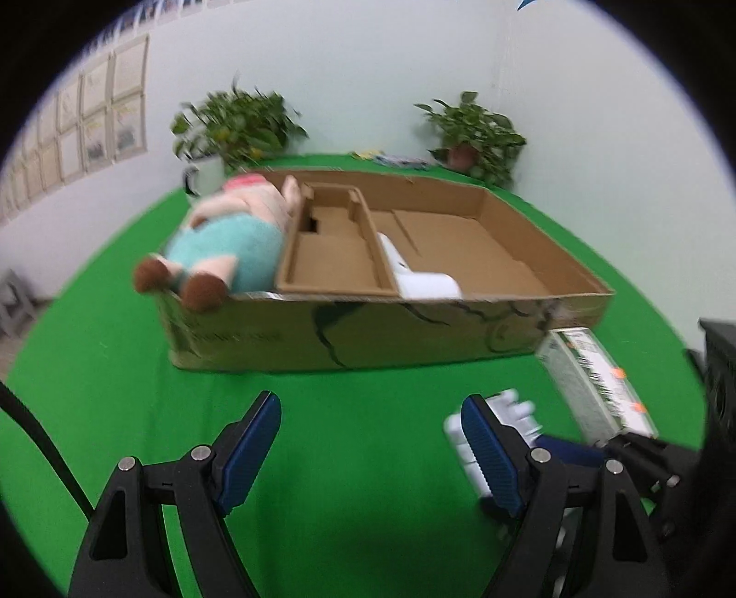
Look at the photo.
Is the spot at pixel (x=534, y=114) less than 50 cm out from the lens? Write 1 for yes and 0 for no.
0
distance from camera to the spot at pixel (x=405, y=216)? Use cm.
46.8 cm
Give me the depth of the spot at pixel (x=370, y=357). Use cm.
20.8 cm
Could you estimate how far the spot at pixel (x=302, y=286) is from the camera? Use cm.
16.9 cm
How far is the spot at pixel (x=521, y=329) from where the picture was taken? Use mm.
220 mm
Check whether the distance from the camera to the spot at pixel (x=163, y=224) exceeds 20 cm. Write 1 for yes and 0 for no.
1
